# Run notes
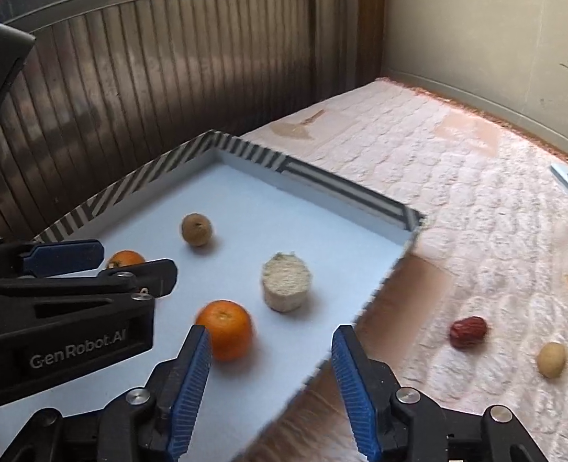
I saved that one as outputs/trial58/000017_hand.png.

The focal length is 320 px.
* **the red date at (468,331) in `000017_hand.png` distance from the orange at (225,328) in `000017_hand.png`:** 14.7 cm
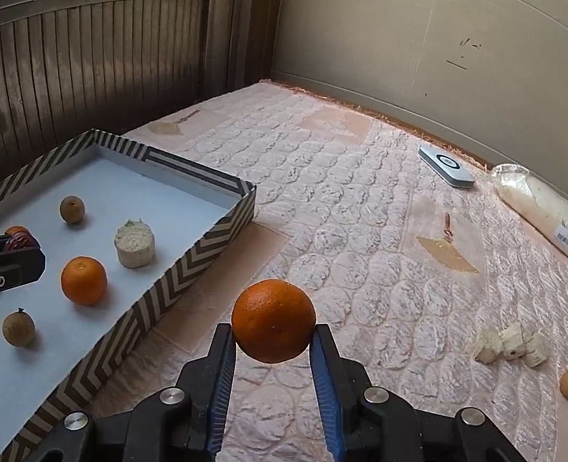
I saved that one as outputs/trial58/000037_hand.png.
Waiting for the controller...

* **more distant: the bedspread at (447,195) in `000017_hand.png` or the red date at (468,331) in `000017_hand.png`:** the bedspread
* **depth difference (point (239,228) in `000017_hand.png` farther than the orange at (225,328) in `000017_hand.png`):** 9.7 cm
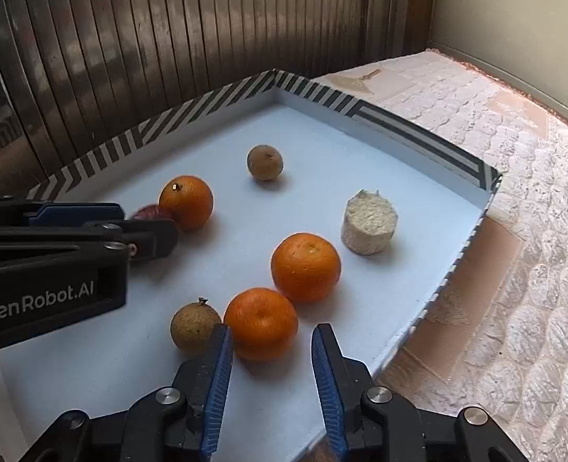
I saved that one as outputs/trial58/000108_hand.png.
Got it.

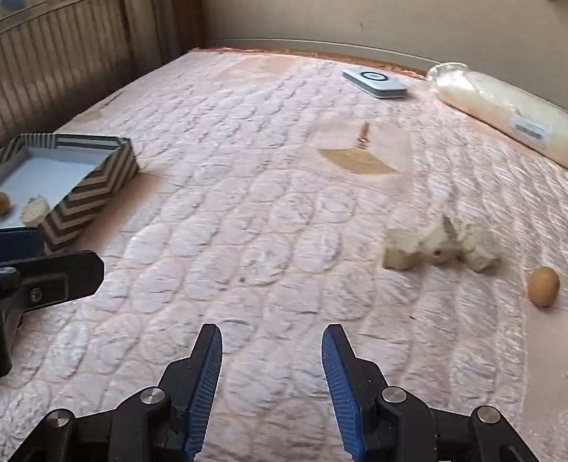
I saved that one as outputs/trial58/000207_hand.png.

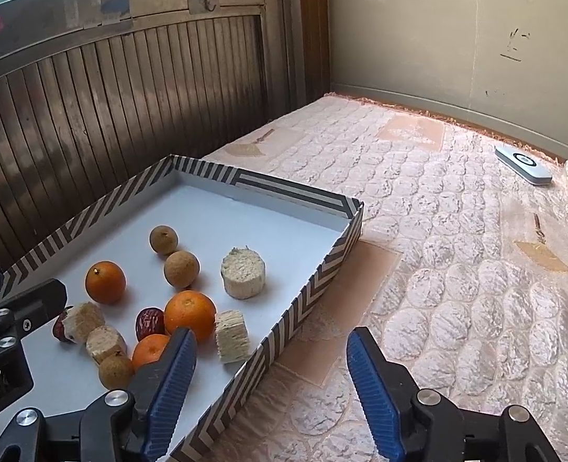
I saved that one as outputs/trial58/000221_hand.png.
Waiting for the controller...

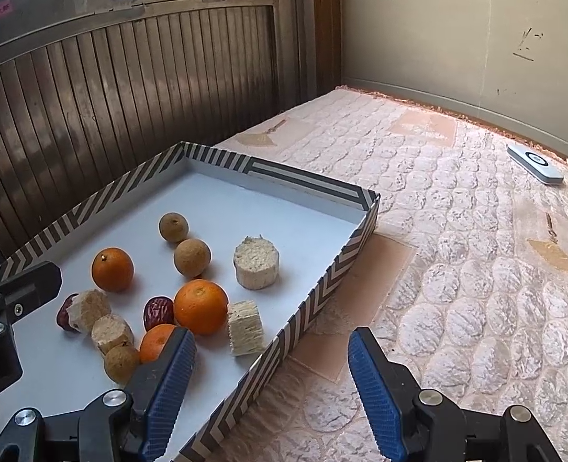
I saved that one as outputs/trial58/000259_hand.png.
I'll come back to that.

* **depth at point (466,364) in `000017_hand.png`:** 16.7 cm
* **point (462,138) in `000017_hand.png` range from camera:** 39.8 cm
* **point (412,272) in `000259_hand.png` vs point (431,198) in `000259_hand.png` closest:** point (412,272) in `000259_hand.png`
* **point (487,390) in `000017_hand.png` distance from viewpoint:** 15.2 cm
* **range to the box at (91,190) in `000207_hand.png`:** 22.3 cm
